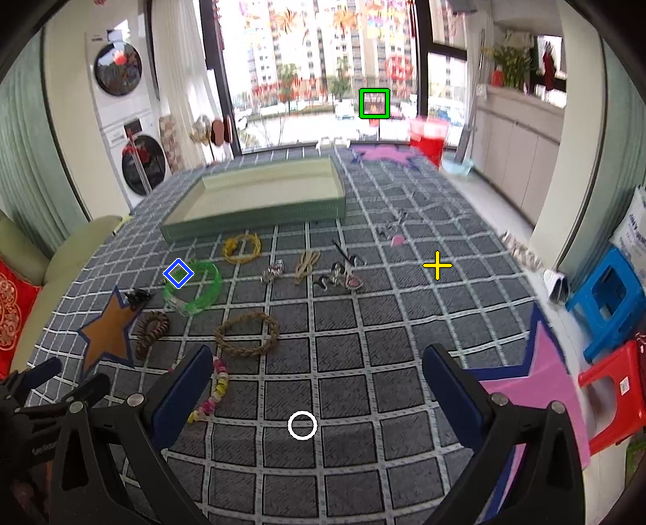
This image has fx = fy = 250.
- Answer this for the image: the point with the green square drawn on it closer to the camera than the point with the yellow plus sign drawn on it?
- no
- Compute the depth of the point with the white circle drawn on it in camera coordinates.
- 159 mm
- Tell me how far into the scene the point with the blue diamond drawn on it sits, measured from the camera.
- 281 mm
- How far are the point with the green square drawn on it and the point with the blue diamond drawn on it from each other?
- 2200 mm
